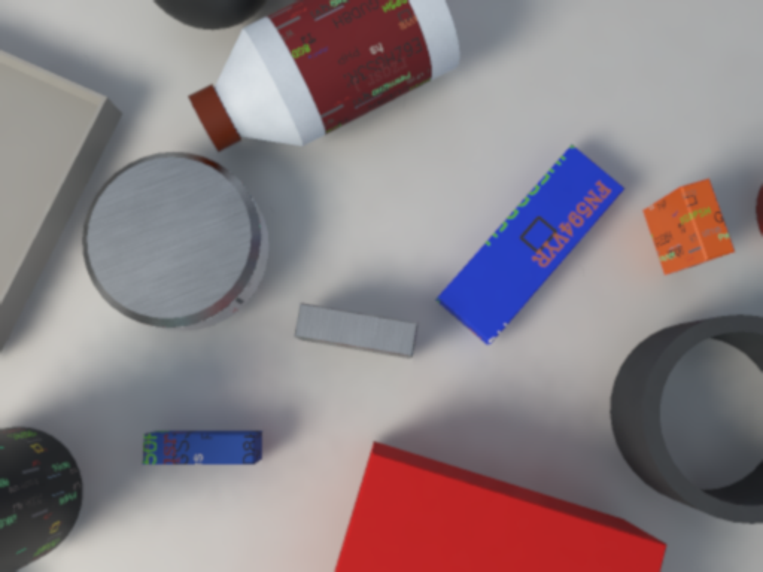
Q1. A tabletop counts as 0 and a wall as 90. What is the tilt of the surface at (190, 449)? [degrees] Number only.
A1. 0

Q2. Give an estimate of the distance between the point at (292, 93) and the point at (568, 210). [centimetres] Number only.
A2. 15

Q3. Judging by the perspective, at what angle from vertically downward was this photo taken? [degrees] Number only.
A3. 7

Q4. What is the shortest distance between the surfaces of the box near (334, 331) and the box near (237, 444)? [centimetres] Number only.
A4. 5

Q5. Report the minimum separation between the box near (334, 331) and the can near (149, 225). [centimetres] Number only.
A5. 3

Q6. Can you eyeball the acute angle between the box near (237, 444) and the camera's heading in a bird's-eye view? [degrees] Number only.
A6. 89

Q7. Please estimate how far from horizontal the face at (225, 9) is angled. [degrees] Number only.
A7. 79

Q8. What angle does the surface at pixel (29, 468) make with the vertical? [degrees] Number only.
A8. 0

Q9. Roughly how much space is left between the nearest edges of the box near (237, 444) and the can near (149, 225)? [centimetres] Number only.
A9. 5

